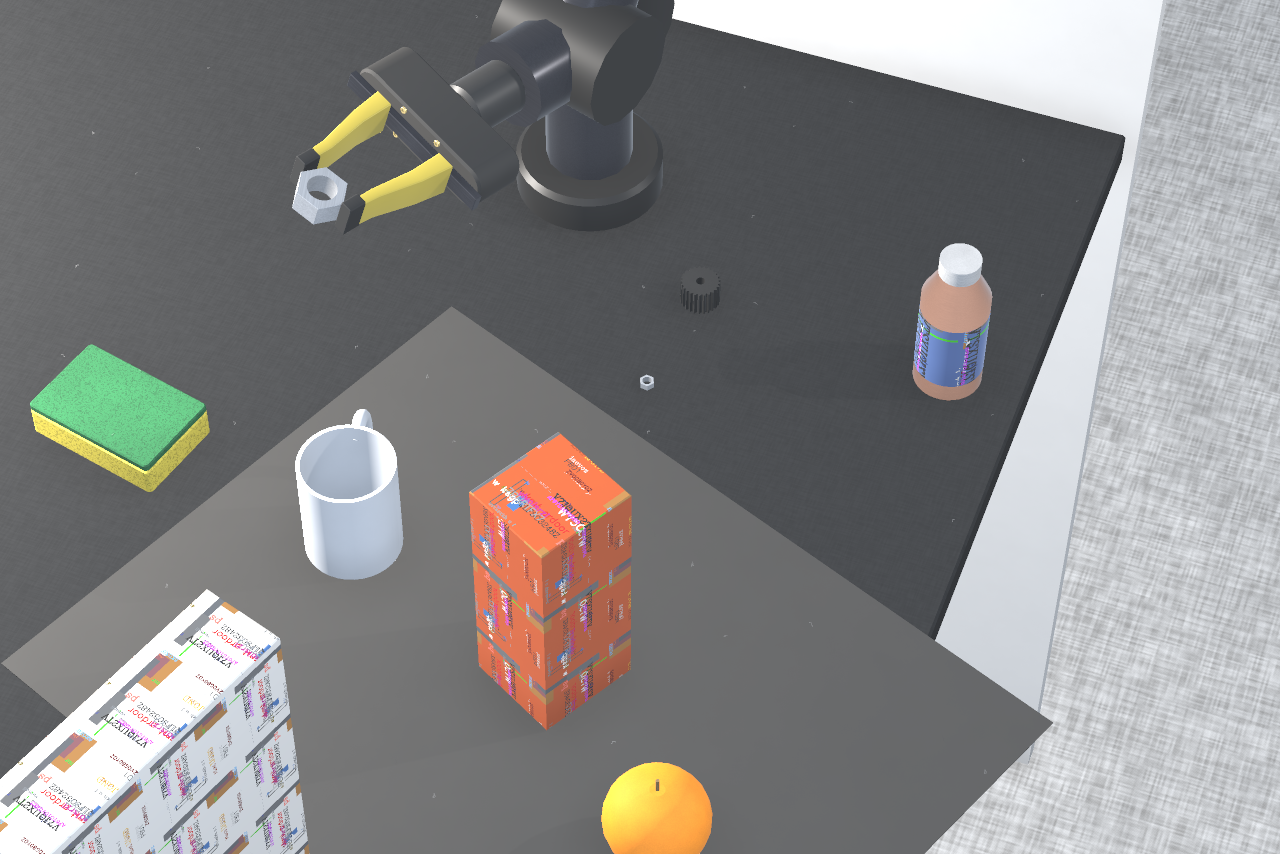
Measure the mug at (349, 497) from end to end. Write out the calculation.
Real size ≈ 10.7 cm
Edge pixels: (341, 425), (360, 578)
Size in the image = √((360 − 341)² + (578 − 425)²) = 154 px
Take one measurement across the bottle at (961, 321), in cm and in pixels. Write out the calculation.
Real size ≈ 5.0 cm
Edge pixels: (918, 317), (988, 325)
Size in the image = √((988 − 918)² + (325 − 317)²) = 70 px
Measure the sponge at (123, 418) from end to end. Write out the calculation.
Real size ≈ 11.2 cm
Edge pixels: (53, 380), (187, 454)
Size in the image = √((187 − 53)² + (454 − 380)²) = 153 px
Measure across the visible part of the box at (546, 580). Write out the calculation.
Real size ≈ 10.2 cm
Edge pixels: (474, 585), (630, 576)
Size in the image = √((630 − 474)² + (585 − 576)²) = 156 px
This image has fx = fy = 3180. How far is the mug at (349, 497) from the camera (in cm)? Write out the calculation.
Depth = focal length × real size / size in the image = 3180 × 10.7 / 154 = 220.9 cm
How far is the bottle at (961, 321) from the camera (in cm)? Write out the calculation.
Depth = focal length × real size / size in the image = 3180 × 5.0 / 70 = 227.1 cm
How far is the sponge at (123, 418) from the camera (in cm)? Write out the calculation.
Depth = focal length × real size / size in the image = 3180 × 11.2 / 153 = 232.8 cm
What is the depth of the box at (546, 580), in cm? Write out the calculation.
Depth = focal length × real size / size in the image = 3180 × 10.2 / 156 = 207.9 cm
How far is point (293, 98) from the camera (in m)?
2.50
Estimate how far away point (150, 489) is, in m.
2.24
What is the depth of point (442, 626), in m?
2.17
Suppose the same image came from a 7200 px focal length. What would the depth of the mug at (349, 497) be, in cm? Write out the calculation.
Depth = focal length × real size / size in the image = 7200 × 10.7 / 154 = 500.3 cm
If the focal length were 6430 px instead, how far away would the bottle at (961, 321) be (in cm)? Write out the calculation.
Depth = focal length × real size / size in the image = 6430 × 5.0 / 70 = 459.3 cm
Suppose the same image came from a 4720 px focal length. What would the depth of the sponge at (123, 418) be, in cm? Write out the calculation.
Depth = focal length × real size / size in the image = 4720 × 11.2 / 153 = 345.5 cm
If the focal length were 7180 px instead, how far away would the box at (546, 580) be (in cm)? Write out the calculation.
Depth = focal length × real size / size in the image = 7180 × 10.2 / 156 = 469.5 cm
